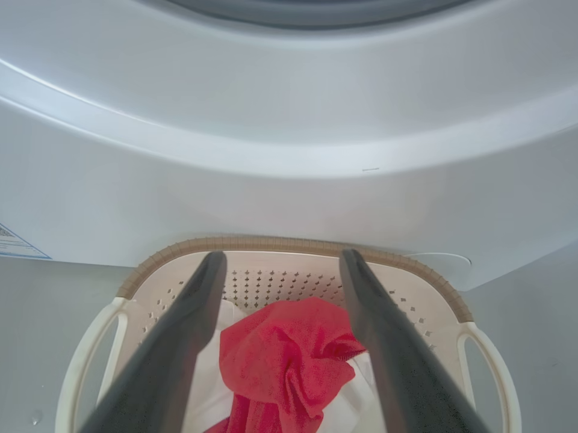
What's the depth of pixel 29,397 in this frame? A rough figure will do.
Pixel 29,397 sits 30 cm from the camera.

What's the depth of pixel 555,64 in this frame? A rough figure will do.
Pixel 555,64 sits 15 cm from the camera.

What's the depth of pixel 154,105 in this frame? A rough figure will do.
Pixel 154,105 sits 18 cm from the camera.

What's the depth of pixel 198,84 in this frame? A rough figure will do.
Pixel 198,84 sits 17 cm from the camera.

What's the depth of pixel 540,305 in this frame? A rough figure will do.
Pixel 540,305 sits 45 cm from the camera.

